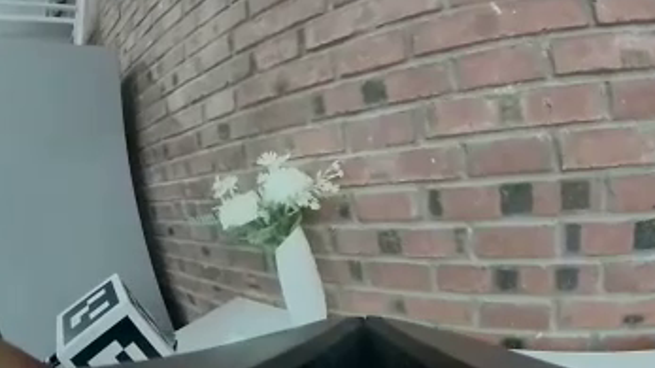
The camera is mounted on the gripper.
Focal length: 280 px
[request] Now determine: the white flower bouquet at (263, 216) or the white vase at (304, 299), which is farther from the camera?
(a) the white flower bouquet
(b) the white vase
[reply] (b)
